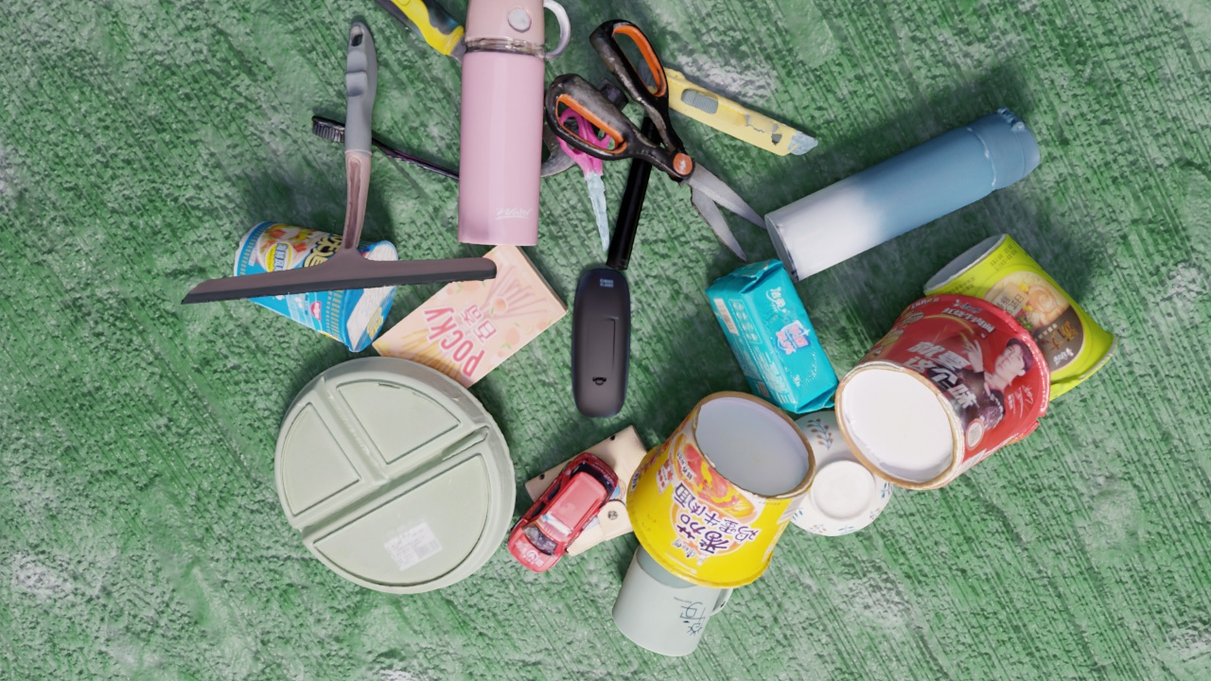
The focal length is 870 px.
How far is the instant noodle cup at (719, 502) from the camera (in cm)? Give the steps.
Opposite edges: (763, 400), (672, 575)
Actual size across the view ≈ 16.2 cm
Apparent size = √((763 − 672)² + (575 − 400)²) = 197 px
Distance = focal length × actual size / apparent size = 870 × 16.2 / 197 = 71.5 cm
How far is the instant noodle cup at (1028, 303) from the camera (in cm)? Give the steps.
Opposite edges: (958, 255), (1087, 378)
Actual size across the view ≈ 14.7 cm
Apparent size = √((1087 − 958)² + (378 − 255)²) = 178 px
Distance = focal length × actual size / apparent size = 870 × 14.7 / 178 = 71.8 cm
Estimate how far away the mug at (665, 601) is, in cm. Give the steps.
Opposite edges: (629, 565), (722, 608)
Actual size across the view ≈ 9.2 cm
Apparent size = √((722 − 629)² + (608 − 565)²) = 102 px
Distance = focal length × actual size / apparent size = 870 × 9.2 / 102 = 78.5 cm
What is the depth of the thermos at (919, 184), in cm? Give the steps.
Opposite edges: (775, 250), (1032, 133)
Actual size across the view ≈ 23.4 cm
Apparent size = √((1032 − 775)² + (250 − 133)²) = 282 px
Distance = focal length × actual size / apparent size = 870 × 23.4 / 282 = 72.2 cm
